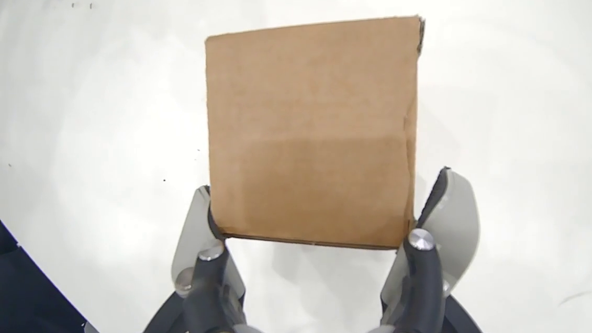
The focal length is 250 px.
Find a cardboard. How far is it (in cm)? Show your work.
Position in the image: (312, 110)
Endpoints: (314, 24), (314, 243)
Span in the image = 243 − 24 = 219 px
Actual span ≈ 7.9 cm
Distance from the camera = focal length × actual span / span in the image = 250 × 7.9 / 219 = 9.0 cm
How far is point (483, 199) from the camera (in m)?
0.157
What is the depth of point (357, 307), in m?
0.178
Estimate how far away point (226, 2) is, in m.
0.176
